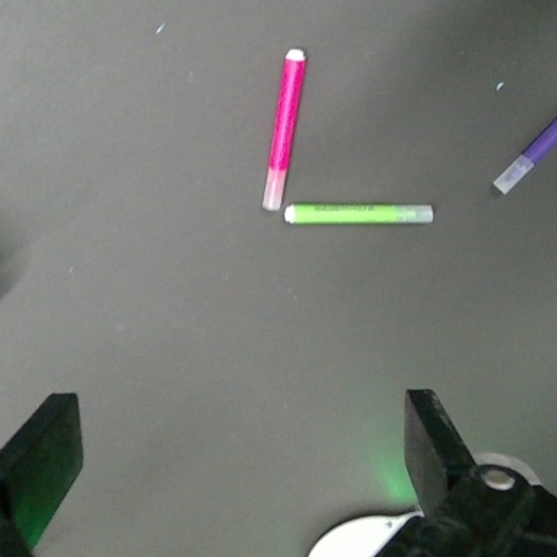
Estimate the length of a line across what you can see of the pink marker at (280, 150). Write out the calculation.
Physical span ≈ 13.5 cm
Opposite edges: (271, 210), (297, 49)
Apparent span = √((297 − 271)² + (210 − 49)²) = 163 px
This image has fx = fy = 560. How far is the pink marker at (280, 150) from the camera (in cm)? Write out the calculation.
Distance = focal length × physical span / apparent span = 560 × 13.5 / 163 = 46.4 cm
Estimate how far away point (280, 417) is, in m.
0.57
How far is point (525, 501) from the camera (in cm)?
9.9
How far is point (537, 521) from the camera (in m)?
0.10
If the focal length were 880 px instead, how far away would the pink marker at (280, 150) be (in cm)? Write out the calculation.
Distance = focal length × physical span / apparent span = 880 × 13.5 / 163 = 72.9 cm
